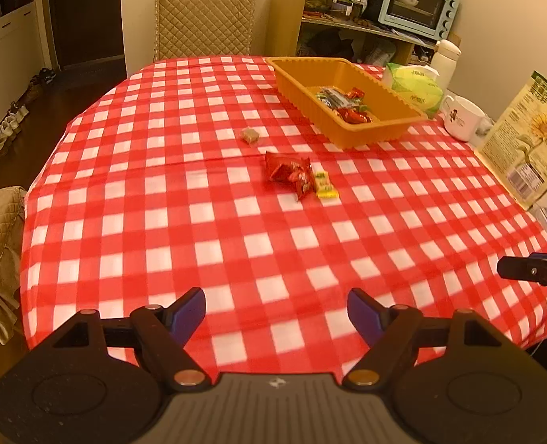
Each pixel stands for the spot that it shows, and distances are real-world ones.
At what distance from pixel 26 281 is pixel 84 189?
0.146m

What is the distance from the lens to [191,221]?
1.109 feet

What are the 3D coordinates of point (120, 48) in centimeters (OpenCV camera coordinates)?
(-155.7, -175.3, 233.4)

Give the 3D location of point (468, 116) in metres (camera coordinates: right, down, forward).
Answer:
(0.433, -0.234, 0.524)

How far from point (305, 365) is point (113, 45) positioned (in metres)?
3.251

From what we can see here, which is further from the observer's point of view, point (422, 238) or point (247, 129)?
point (247, 129)

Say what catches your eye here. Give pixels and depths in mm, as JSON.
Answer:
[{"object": "small brown sweet", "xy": [250, 136], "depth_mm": 440}, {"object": "orange tray", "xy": [358, 133], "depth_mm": 441}, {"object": "red-checked table", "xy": [244, 227], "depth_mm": 343}, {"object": "small yellow-green packet", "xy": [325, 181], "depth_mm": 394}]

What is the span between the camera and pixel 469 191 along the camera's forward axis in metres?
0.458

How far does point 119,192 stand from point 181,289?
16.5 centimetres

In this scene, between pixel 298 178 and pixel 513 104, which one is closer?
pixel 298 178

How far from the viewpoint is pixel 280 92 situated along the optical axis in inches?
22.44

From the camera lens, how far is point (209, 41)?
1.100 m

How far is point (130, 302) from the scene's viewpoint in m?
0.265

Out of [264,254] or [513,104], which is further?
[513,104]

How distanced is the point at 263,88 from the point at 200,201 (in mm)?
346

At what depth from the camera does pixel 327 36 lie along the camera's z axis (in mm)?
1309

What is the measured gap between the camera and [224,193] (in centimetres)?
37.2

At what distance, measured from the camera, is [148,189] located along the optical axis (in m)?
0.358
